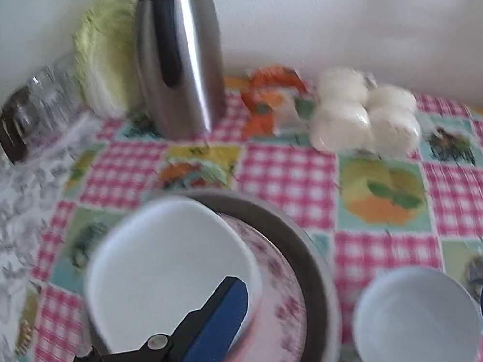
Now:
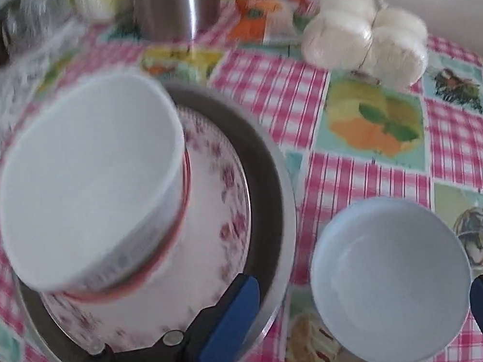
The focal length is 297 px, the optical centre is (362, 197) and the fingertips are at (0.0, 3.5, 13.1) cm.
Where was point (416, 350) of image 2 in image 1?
out of view
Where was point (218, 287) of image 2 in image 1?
[282, 355]
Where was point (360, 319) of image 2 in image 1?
out of view
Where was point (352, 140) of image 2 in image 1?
[367, 217]
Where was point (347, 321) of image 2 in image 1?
out of view
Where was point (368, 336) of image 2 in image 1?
out of view
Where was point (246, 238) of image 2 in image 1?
[302, 317]
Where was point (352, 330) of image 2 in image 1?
out of view
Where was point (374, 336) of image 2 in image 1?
out of view
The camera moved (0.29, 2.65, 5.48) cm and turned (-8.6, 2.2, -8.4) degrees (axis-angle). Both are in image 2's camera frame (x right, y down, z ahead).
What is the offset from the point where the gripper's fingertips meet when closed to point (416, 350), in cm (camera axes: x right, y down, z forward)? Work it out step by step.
Match in image 1: out of view, so can't triangulate
Depth: about 17.0 cm
Right of the camera: about 3.5 cm
Down from the camera: about 9.8 cm
From the fingertips = (right, down, depth) - fingertips = (3.5, 9.8, 17.0) - (0.0, 3.5, 13.1) = (3.5, 6.3, 3.9) cm
Is that point where the fingertips would close? no
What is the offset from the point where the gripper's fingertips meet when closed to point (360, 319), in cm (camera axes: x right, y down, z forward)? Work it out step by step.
Match in image 1: out of view, so can't triangulate
Depth: about 19.3 cm
Right of the camera: about -0.1 cm
Down from the camera: about 8.4 cm
From the fingertips = (right, down, depth) - fingertips = (-0.1, 8.4, 19.3) - (0.0, 3.5, 13.1) = (-0.1, 4.9, 6.2) cm
Is that point where the fingertips would close? no
